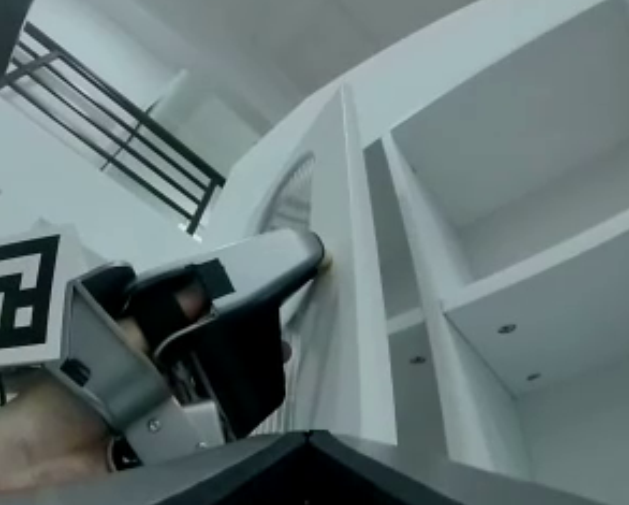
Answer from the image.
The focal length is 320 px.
distance from camera to pixel (256,256)? -> approximately 162 mm
What's the camera depth reading for pixel (563,338)? -> approximately 248 mm
For this photo, is pixel (56,198) or pixel (245,183) closer to the camera? -> pixel (56,198)
From this vantage point, how far off is pixel (297,3)? -> approximately 3493 mm
What's the distance to pixel (512,344) from the camera position? -> approximately 255 mm
In the actual world, pixel (256,256) is how far from pixel (144,359)? -> approximately 72 mm
